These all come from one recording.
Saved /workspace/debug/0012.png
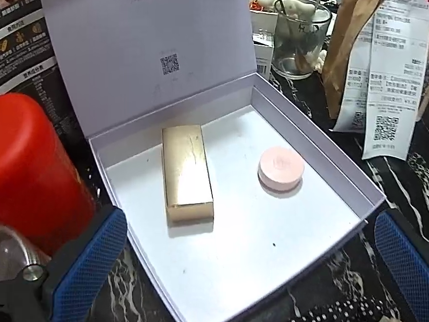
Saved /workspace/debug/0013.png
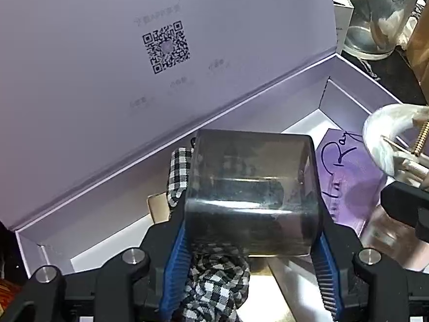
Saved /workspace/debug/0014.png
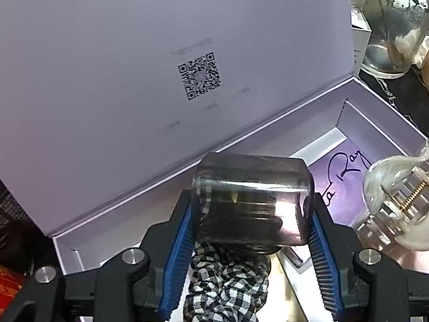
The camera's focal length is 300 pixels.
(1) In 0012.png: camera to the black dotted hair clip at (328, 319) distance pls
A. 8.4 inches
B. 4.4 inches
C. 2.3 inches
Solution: A.
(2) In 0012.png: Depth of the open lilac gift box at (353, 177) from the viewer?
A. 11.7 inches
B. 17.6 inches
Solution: A.
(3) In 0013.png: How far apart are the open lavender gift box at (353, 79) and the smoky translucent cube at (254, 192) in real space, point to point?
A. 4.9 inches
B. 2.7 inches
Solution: A.
